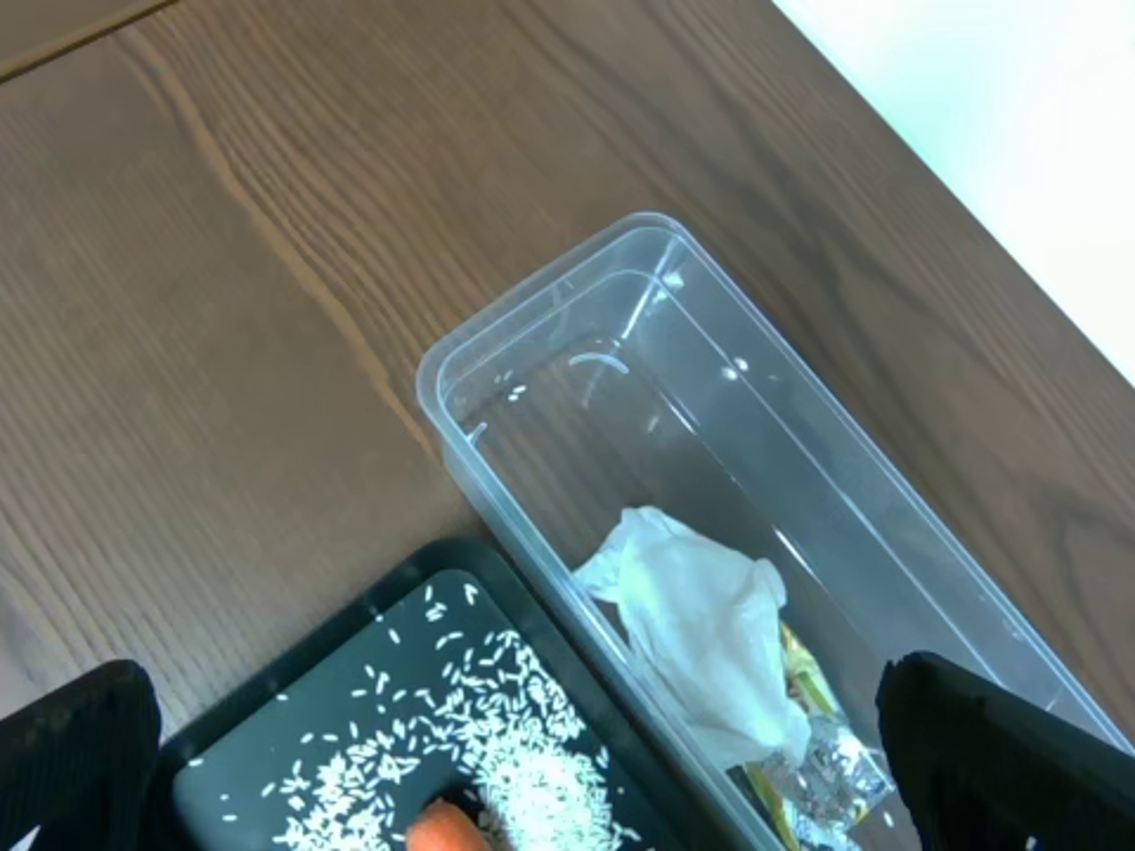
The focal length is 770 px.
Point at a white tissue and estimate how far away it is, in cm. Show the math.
Location: (696, 594)
Opposite edges: (623, 511), (805, 744)
Apparent size = √((805 − 623)² + (744 − 511)²) = 296 px
Real size ≈ 12.9 cm
Depth = focal length × real size ÷ apparent size = 770 × 12.9 ÷ 296 = 33.6 cm
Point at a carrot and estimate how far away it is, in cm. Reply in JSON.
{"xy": [445, 816], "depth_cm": 31.3}
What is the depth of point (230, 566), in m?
0.352
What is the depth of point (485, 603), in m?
0.362
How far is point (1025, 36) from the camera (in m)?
0.380
